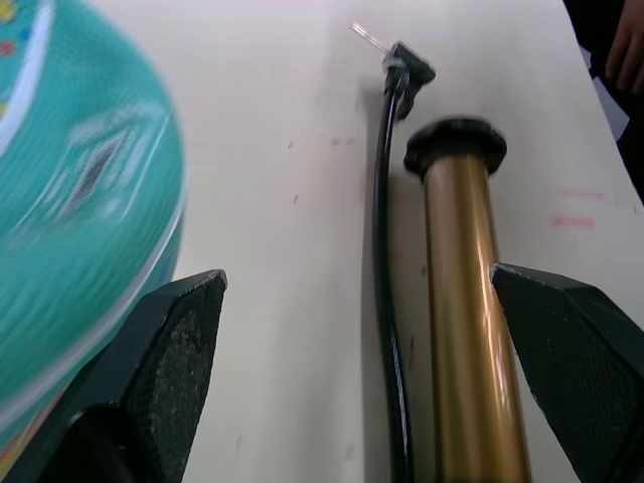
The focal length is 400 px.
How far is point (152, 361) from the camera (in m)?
0.061
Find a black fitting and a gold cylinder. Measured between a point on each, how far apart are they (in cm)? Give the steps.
Black fitting: pixel (450, 136), depth ≈ 18.1 cm
Gold cylinder: pixel (479, 423), depth ≈ 12.8 cm
Gap in the image plane ≈ 10.7 cm
Depth gap = 18.1 - 12.8 = 5.3 cm
Straight-line distance = √(gap in the image plane² + depth gap²) = √(10.7² + 5.3²) = 11.9 cm
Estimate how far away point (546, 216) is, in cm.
19.6
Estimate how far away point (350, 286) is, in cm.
17.3
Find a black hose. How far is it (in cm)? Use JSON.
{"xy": [396, 396], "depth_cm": 14.4}
